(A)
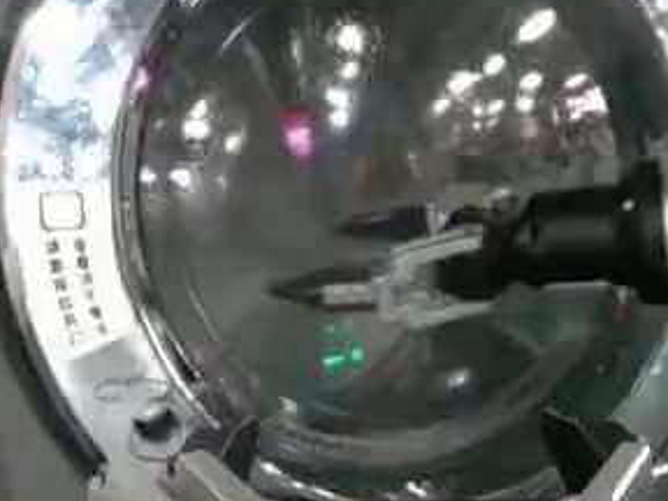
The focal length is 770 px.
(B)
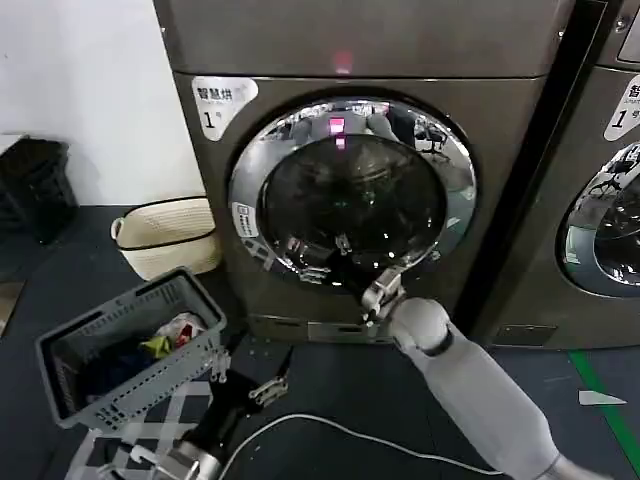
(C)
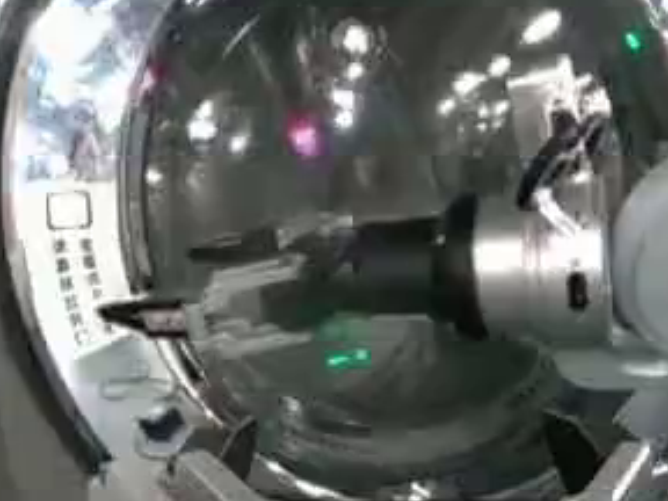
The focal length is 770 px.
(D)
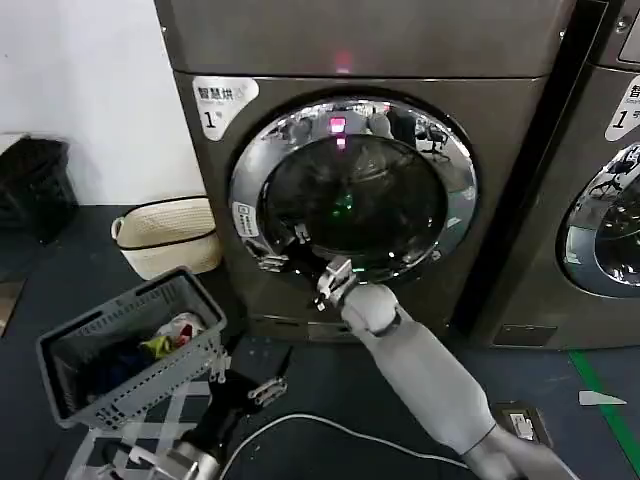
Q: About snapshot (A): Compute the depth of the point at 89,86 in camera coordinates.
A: 17.9 inches
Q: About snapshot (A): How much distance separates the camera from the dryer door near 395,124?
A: 21.7 inches
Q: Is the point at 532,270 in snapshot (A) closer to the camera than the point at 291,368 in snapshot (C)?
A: yes
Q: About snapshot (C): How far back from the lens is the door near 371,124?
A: 21.5 inches
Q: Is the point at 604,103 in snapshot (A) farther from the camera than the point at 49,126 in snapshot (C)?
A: yes
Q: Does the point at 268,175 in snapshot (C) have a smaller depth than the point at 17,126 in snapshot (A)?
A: no
